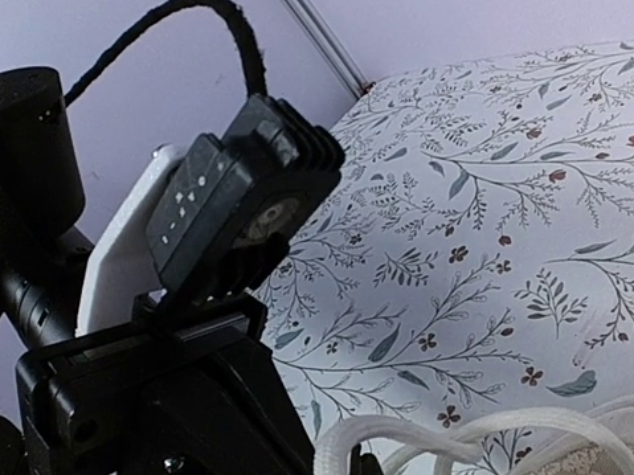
### Estimate the true distance between the spot at x=489, y=109 and the spot at x=119, y=269.
a. 21.0 centimetres b. 44.7 centimetres
b. 44.7 centimetres

### How far apart, point to point, are the spot at x=81, y=281 and the spot at x=549, y=461?
a. 20.1 centimetres b. 12.9 centimetres
a. 20.1 centimetres

### Along the viewing direction, how far away is the spot at x=489, y=109?
a. 454.9 centimetres b. 99.1 centimetres c. 212.3 centimetres d. 46.3 centimetres
d. 46.3 centimetres

### What is the distance between the camera and the spot at x=119, y=269?
a. 22.0 centimetres b. 12.3 centimetres
b. 12.3 centimetres

### Please compare the spot at x=491, y=405 and the spot at x=81, y=281 and say which is nearer to the camera.
a. the spot at x=81, y=281 b. the spot at x=491, y=405
a. the spot at x=81, y=281

